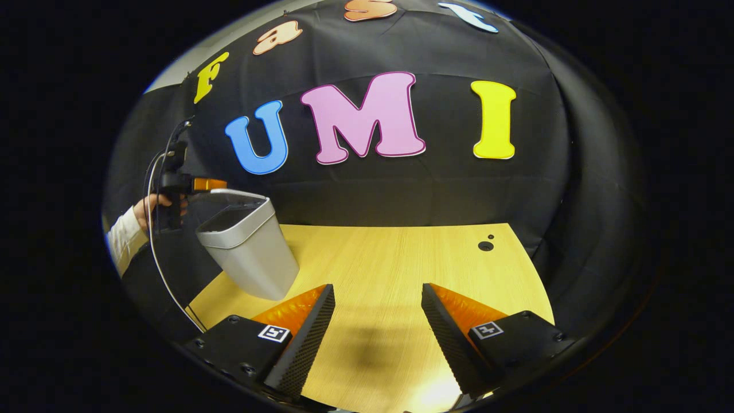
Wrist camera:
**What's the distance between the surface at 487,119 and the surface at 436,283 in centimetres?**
roughly 54.8 centimetres

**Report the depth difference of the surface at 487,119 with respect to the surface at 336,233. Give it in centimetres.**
roughly -36.3 centimetres

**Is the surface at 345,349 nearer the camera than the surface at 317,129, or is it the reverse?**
the surface at 345,349

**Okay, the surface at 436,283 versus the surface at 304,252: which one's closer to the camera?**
the surface at 436,283

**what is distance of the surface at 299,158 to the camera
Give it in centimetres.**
roughly 59.9 centimetres

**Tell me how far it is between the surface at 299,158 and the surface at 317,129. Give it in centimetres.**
roughly 14.4 centimetres

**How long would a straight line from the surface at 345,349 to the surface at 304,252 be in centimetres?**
roughly 44.1 centimetres

